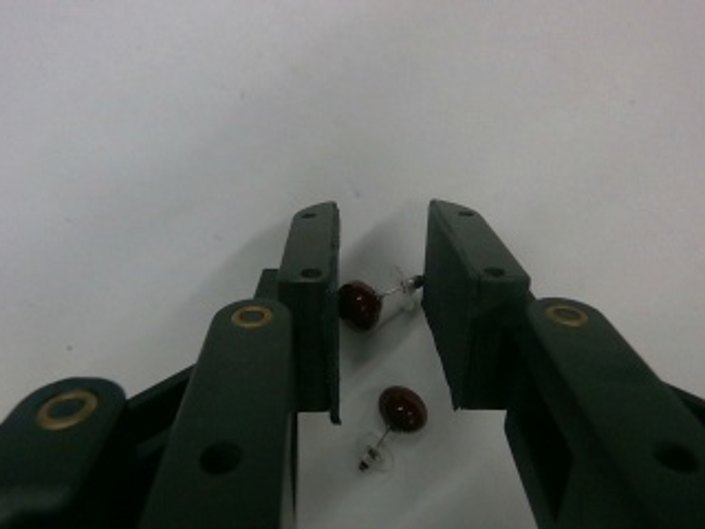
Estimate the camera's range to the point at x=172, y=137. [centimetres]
It's 12.0 centimetres away.
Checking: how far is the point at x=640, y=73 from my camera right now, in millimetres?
That's 119 millimetres.
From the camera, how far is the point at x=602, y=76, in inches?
It's about 4.7 inches away.
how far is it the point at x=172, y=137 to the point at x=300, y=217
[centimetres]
Just about 4.1 centimetres.
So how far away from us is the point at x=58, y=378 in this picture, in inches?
The depth is 4.5 inches.
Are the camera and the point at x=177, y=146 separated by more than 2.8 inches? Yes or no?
yes
